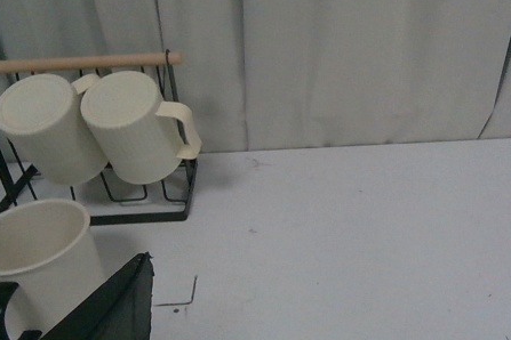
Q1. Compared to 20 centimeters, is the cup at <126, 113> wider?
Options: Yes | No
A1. No

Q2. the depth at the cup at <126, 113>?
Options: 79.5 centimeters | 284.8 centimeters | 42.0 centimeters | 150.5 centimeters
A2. 42.0 centimeters

